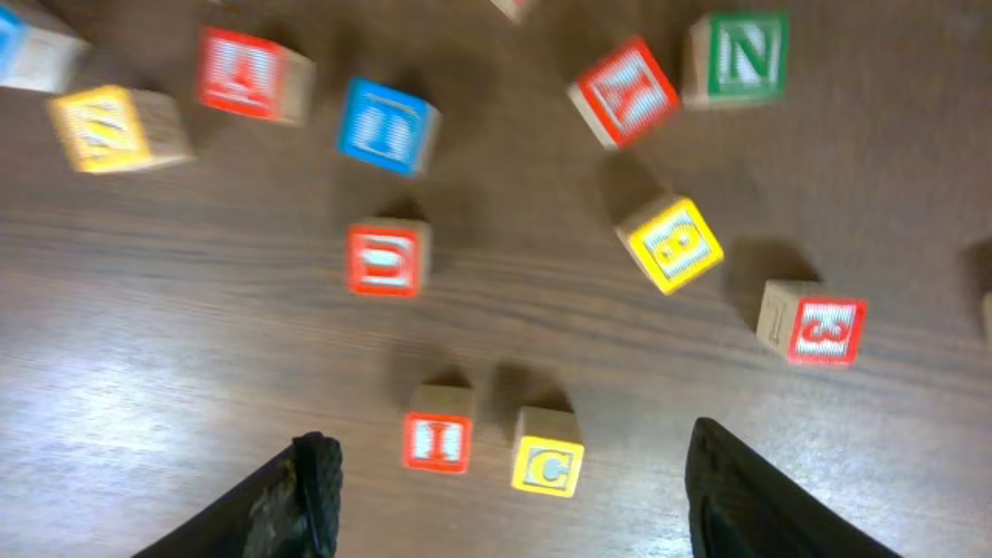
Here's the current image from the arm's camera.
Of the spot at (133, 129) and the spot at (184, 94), the spot at (184, 94) is lower.
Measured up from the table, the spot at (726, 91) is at 1.2 inches.
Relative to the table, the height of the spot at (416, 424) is 1.2 inches.
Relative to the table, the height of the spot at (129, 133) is 1.2 inches.
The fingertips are 6.3 inches off the table.
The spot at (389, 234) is 1.2 inches above the table.
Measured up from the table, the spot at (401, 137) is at 1.2 inches.
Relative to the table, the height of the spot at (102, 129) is 1.2 inches.
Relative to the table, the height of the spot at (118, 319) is 0.0 inches.
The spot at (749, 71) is 1.2 inches above the table.
